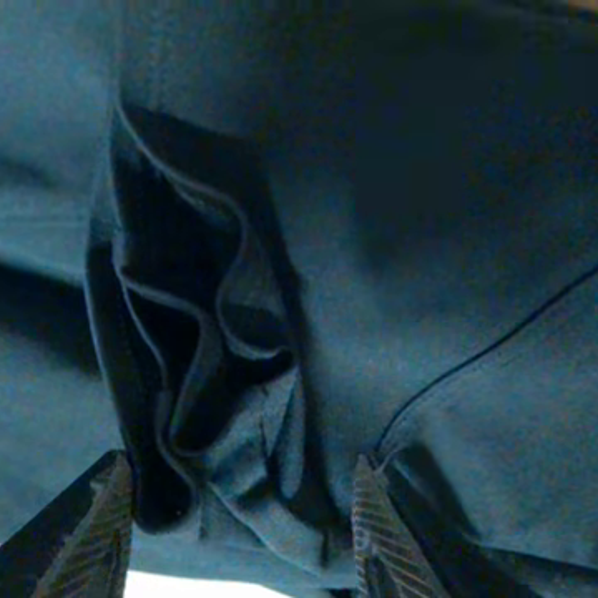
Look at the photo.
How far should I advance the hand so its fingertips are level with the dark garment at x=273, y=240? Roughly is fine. 7 centimetres
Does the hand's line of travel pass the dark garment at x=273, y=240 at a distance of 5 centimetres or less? Yes
